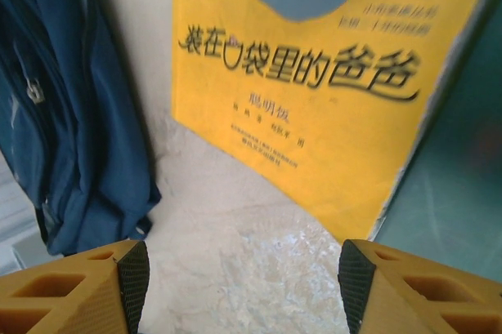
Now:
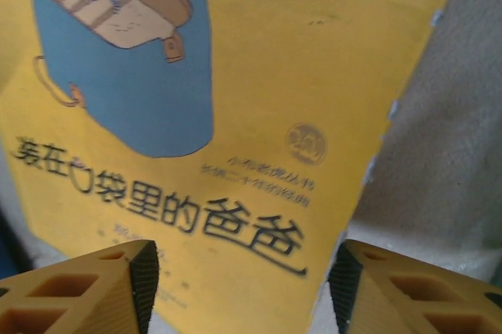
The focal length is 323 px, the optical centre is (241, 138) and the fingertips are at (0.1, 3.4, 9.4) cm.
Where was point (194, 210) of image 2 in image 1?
[324, 64]
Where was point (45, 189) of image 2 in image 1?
[197, 72]
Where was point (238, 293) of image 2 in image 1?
[349, 138]
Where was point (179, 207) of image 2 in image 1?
[311, 64]
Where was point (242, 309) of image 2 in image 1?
[350, 155]
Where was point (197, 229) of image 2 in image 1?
[323, 82]
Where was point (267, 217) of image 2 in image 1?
[389, 55]
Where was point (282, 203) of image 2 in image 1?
[405, 37]
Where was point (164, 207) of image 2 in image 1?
[298, 66]
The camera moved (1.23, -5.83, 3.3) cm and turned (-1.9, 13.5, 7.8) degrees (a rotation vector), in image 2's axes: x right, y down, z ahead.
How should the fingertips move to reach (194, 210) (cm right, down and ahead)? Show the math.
In image 1: (324, 64)
Lens distortion: small
Without the rotation = (324, 64) rotated by (1.9, -13.5, -7.8) degrees = (236, 50)
Disparity in y = 50 − 210 = -160 px
Pixels from centre = 50 − 138 = -88 px
Depth = (focal length × move down − pixels from centre × move ahead) ÷ disparity = (323 × (-5.83) − (-88) × 3.3) ÷ (-160) = (-1883.09 − (-290.4)) ÷ (-160) = -1592.69 ÷ (-160) = 10.0 cm
Right of the camera = (x − centre x) × depth ÷ focal length = (194 − 241) × 10.0 ÷ 323 = -1.5 cm
Down from the camera = (y − centre y) × depth ÷ focal length = (210 − 138) × 10.0 ÷ 323 = 2.2 cm
Offset = (right, down, depth) − fingertips = (-1.5, 2.2, 10.0) − (0.1, 3.4, 9.4) = (-1.6, -1.2, 0.6) cm
If I closed now, would that point be between the fingertips? maybe
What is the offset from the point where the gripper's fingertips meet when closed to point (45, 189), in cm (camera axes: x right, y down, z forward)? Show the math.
In image 1: (197, 72)
Lens distortion: small
Without the rotation = (197, 72) rotated by (1.9, -13.5, -7.8) degrees = (105, 68)
Disparity in y = 68 − 189 = -121 px
Pixels from centre = 68 − 138 = -70 px
Depth = (focal length × move down − pixels from centre × move ahead) ÷ disparity = (323 × (-5.83) − (-70) × 3.3) ÷ (-121) = (-1883.09 − (-231)) ÷ (-121) = -1652.09 ÷ (-121) = 13.7 cm
Right of the camera ≈ -8.5 cm
Down from the camera ≈ 2.2 cm
Offset = (right, down, depth) − fingertips = (-8.5, 2.2, 13.7) − (0.1, 3.4, 9.4) = (-8.6, -1.2, 4.3) cm
If I closed now, would that point be between the fingertips? no
